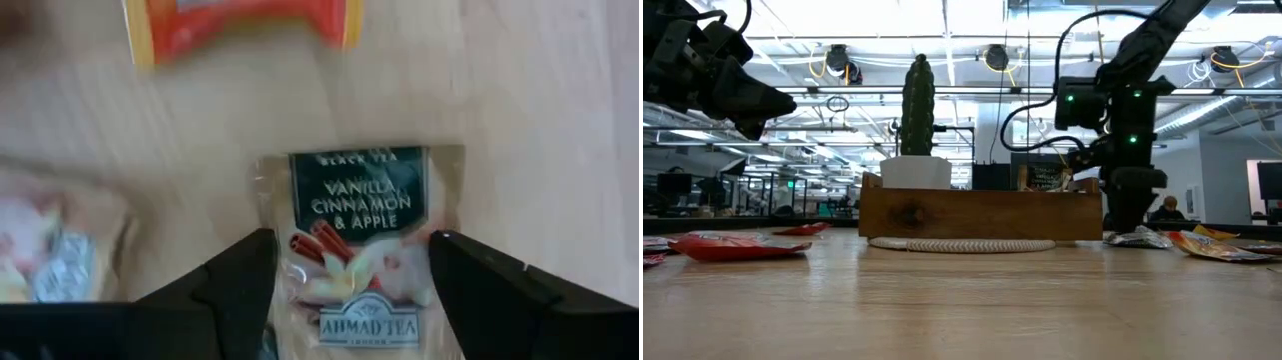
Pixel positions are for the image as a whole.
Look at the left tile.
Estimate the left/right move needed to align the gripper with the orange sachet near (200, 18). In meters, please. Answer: 0.040 meters left.
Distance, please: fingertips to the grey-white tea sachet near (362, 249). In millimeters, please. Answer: Distance is 11 millimeters.
